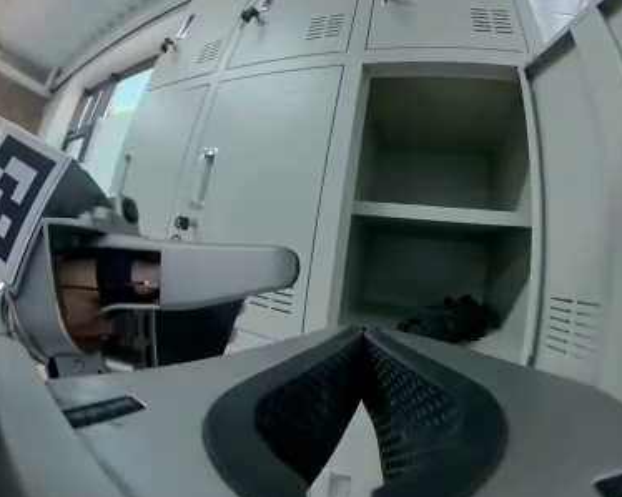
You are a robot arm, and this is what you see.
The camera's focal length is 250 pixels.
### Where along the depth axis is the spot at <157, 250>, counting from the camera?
Around 10.7 cm

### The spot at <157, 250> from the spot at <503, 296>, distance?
Around 56.1 cm

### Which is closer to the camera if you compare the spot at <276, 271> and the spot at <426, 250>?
The spot at <276, 271>

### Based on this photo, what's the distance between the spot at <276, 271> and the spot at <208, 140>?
Around 39.4 cm

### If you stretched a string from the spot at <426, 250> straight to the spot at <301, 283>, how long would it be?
Around 44.1 cm

